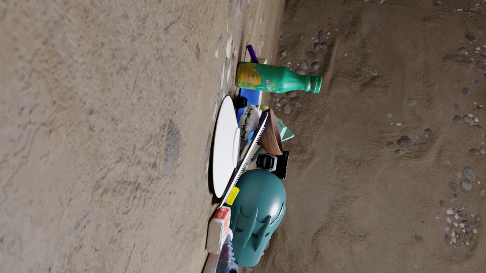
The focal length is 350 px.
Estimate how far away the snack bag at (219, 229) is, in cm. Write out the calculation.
Edges: (222, 206), (215, 254)
Real size ≈ 11.7 cm
Apparent size = √((222 - 215)² + (254 - 206)²) = 49 px
Depth = focal length × real size / apparent size = 350 × 11.7 / 49 = 83.6 cm
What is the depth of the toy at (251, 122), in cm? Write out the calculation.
Edges: (253, 104), (242, 141)
Real size ≈ 9.6 cm
Apparent size = √((253 - 242)² + (141 - 104)²) = 39 px
Depth = focal length × real size / apparent size = 350 × 9.6 / 39 = 86.2 cm
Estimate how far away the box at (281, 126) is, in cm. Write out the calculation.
Edges: (262, 104), (286, 140)
Real size ≈ 16.5 cm
Apparent size = √((286 - 262)² + (140 - 104)²) = 43 px
Depth = focal length × real size / apparent size = 350 × 16.5 / 43 = 134.3 cm
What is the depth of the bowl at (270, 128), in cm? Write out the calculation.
Edges: (268, 108), (276, 155)
Real size ≈ 14.8 cm
Apparent size = √((276 - 268)² + (155 - 108)²) = 48 px
Depth = focal length × real size / apparent size = 350 × 14.8 / 48 = 107.9 cm
